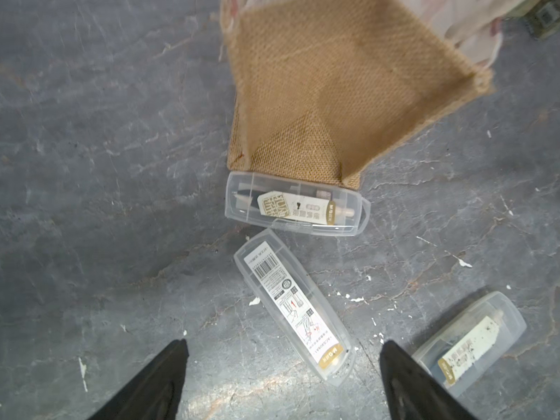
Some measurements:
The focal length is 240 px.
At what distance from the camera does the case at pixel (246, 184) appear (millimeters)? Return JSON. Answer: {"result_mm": 214}
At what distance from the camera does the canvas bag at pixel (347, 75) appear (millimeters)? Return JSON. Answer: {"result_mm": 147}
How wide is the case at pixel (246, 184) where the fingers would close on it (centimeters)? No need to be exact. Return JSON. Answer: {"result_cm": 4}
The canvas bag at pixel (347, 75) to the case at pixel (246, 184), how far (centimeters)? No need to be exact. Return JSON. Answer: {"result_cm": 11}
